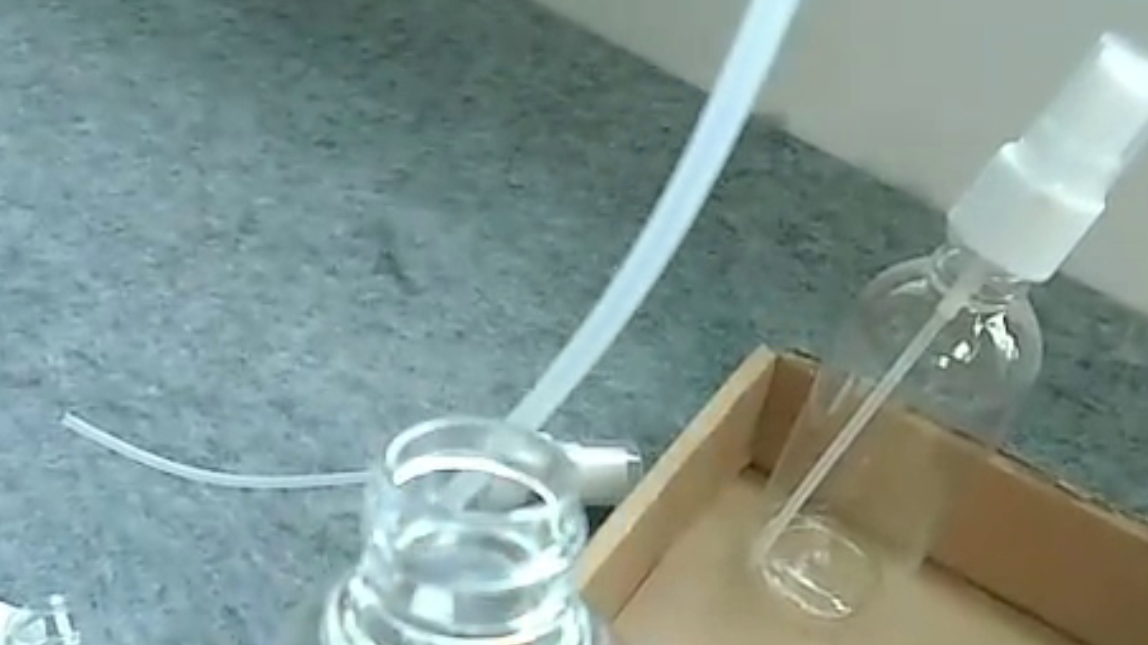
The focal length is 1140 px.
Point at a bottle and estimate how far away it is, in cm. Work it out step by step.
Pixel: (938, 346)
Endpoints: (803, 608), (1104, 35)
Span in the image = sqrt((1104 - 803)**2 + (608 - 35)**2) = 647 px
Real span ~ 14.7 cm
Depth = focal length * real span / span in the image = 1140 * 14.7 / 647 = 25.9 cm
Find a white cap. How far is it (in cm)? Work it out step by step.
Pixel: (1032, 204)
Endpoints: (1032, 128), (1108, 188)
Span in the image = sqrt((1108 - 1032)**2 + (188 - 128)**2) = 97 px
Real span ~ 1.7 cm
Depth = focal length * real span / span in the image = 1140 * 1.7 / 97 = 20.0 cm
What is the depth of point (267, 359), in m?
0.336
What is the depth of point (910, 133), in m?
0.441
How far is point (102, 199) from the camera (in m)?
0.378
